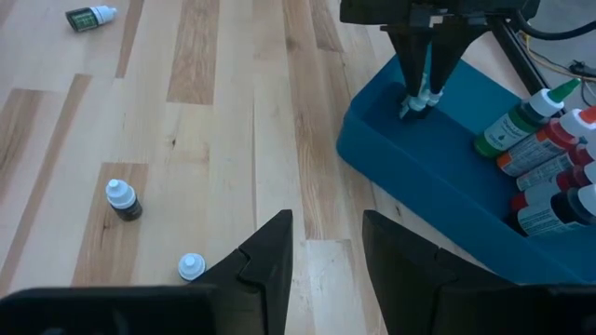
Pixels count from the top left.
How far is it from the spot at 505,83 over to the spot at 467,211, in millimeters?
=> 339
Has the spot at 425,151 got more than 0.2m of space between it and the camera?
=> yes
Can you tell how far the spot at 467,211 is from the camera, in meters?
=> 0.262
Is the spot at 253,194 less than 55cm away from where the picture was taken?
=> yes
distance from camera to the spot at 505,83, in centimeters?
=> 48.4
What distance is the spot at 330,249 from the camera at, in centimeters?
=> 27.3
